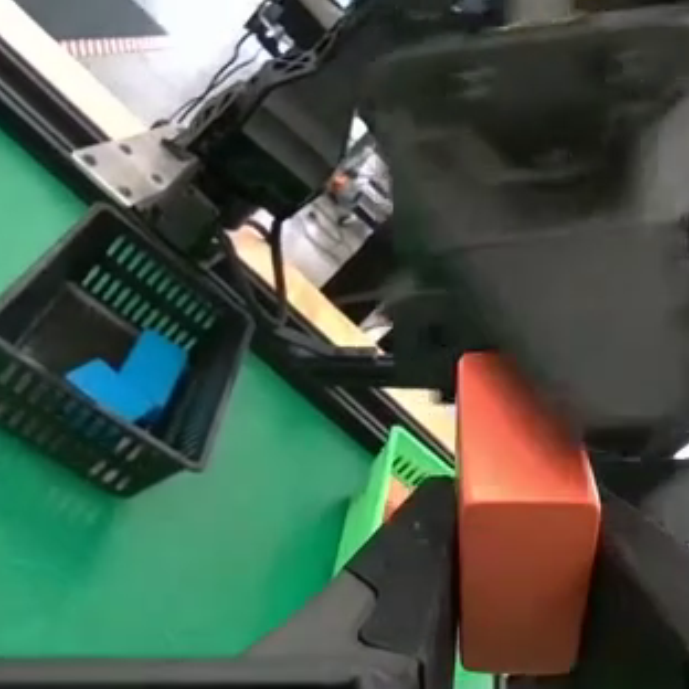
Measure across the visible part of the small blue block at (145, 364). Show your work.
Physical size ≈ 3.0 cm
Edges: (128, 355), (176, 382)
Size in the image = √((176 - 128)² + (382 - 355)²) = 55 px
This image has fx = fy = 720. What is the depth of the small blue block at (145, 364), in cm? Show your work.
Depth = focal length × physical size / size in the image = 720 × 3.0 / 55 = 39.3 cm
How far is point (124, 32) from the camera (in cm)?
293.6
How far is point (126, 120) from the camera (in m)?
0.594
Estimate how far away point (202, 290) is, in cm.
44.7
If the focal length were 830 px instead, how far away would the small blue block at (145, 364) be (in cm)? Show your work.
Depth = focal length × physical size / size in the image = 830 × 3.0 / 55 = 45.3 cm
